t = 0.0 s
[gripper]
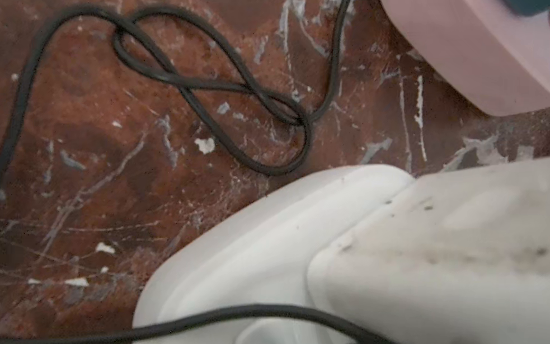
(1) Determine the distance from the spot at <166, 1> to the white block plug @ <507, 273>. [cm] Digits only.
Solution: 10.8
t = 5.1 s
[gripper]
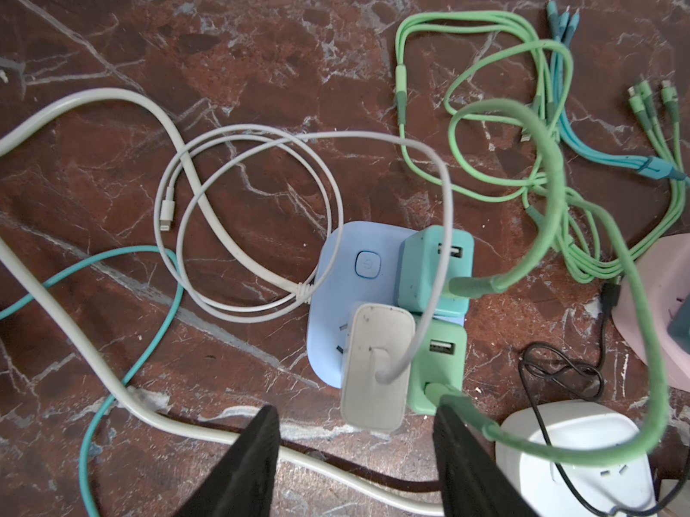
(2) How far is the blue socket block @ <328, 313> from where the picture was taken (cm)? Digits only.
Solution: 17.6
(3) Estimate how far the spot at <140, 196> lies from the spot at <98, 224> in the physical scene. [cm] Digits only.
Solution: 3.0
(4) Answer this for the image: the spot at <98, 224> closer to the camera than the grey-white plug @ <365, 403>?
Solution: no
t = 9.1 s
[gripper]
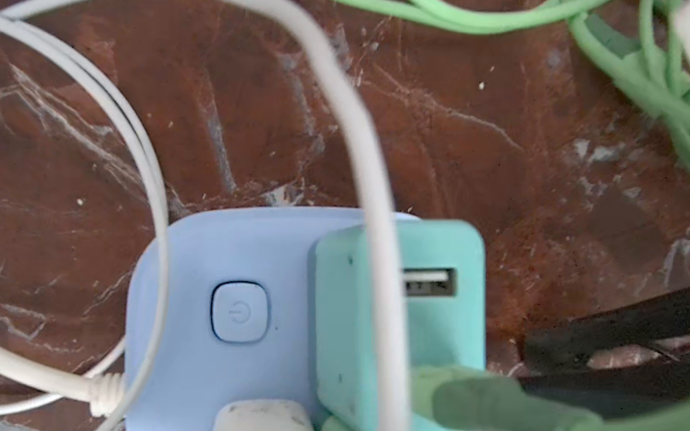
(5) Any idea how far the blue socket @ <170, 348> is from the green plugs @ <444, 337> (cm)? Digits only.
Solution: 6.8
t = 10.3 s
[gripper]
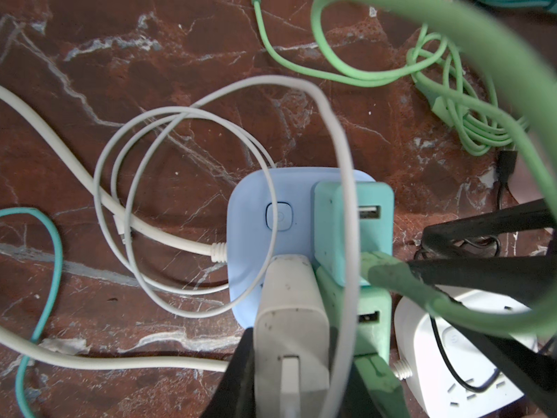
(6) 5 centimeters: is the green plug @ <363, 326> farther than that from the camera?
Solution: yes
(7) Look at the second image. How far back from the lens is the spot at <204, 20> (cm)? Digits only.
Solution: 21.5
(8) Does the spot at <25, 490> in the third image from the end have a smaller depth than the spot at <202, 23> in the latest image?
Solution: no
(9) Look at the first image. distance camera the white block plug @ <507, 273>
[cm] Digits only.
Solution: 5.7
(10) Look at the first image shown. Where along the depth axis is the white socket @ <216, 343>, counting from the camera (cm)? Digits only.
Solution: 8.6
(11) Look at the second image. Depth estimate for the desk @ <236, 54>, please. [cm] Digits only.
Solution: 21.6
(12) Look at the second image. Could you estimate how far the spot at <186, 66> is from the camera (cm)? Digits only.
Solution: 21.1
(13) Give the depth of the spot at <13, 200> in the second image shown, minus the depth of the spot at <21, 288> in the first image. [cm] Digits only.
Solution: 10.0
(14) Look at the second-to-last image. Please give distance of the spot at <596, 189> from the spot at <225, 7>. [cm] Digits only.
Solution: 14.3
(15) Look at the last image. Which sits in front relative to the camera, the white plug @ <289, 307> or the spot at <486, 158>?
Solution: white plug @ <289, 307>
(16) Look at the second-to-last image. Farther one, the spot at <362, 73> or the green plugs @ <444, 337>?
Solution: spot at <362, 73>
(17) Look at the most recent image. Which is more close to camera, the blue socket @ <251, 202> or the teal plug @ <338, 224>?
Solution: teal plug
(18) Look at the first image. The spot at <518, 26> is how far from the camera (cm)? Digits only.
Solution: 14.4
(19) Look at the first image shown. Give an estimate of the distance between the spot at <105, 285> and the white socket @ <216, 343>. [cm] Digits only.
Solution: 3.9
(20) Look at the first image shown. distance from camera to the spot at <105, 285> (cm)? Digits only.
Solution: 10.1
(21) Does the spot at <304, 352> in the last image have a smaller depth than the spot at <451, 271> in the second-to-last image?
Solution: yes
